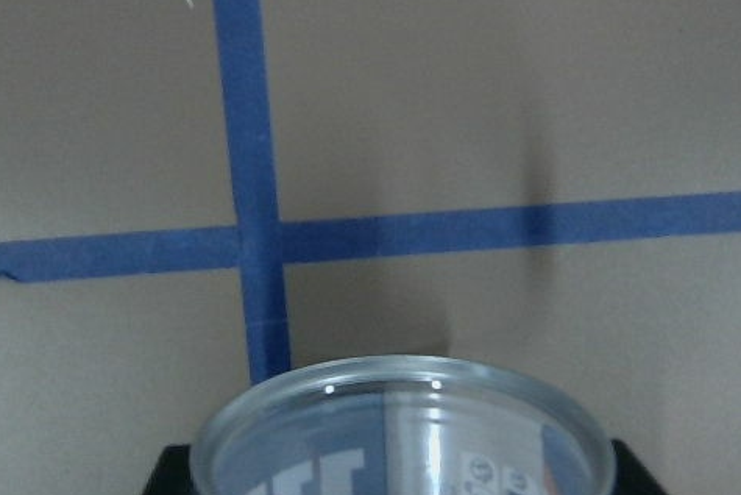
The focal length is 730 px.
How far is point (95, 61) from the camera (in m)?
0.16
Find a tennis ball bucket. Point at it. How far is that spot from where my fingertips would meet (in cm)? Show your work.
Where the fingertips would meet: at (389, 468), depth ≈ 16.0 cm
Tennis ball bucket: at (379, 466), depth ≈ 16.0 cm
Ahead = object depth − fingertip depth = 16.0 − 16.0 = 0.0 cm
Right of the fingertips ≈ -0.2 cm
Down from the fingertips ≈ -0.1 cm
Total distance = √(ahead² + right² + down²) = √(0.0² + (-0.2)² + (-0.1)²) = 0.2 cm
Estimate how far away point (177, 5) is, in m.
0.16
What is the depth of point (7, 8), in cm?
16.0
